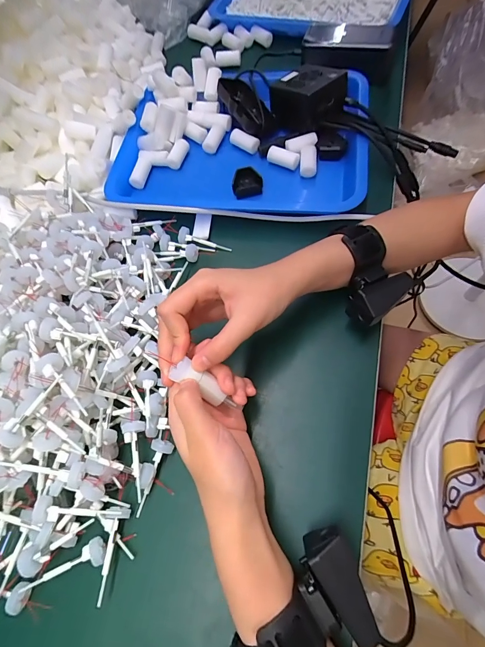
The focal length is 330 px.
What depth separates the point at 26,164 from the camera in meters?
0.44

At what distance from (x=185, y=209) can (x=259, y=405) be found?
248 mm

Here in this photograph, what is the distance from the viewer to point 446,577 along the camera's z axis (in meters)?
0.39

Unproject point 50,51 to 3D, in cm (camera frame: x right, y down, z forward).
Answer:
(-29.3, -41.5, 50.5)

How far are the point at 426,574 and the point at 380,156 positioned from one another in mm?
528

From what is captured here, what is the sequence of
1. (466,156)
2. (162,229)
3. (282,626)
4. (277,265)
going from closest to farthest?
1. (282,626)
2. (277,265)
3. (162,229)
4. (466,156)

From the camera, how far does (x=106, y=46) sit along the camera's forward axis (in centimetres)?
53.7

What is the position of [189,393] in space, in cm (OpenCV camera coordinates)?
(-3.7, 4.9, 23.2)

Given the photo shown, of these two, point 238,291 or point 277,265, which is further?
point 277,265

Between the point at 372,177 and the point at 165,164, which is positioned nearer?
the point at 372,177

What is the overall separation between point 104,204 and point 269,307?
0.29 metres

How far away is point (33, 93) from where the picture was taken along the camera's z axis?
0.51 meters

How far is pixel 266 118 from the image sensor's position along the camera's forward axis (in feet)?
1.56

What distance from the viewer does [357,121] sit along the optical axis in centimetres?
42.5

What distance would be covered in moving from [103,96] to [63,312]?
0.38 meters

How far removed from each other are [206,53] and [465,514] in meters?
0.75

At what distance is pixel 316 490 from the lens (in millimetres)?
290

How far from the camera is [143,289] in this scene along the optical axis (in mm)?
368

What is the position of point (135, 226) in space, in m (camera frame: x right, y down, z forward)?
(-0.132, -0.120, 0.409)

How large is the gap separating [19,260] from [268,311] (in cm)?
27.1

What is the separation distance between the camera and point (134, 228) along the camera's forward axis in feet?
1.34

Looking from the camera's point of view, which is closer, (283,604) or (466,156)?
(283,604)

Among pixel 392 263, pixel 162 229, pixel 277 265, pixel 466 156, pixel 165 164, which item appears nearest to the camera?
pixel 277 265
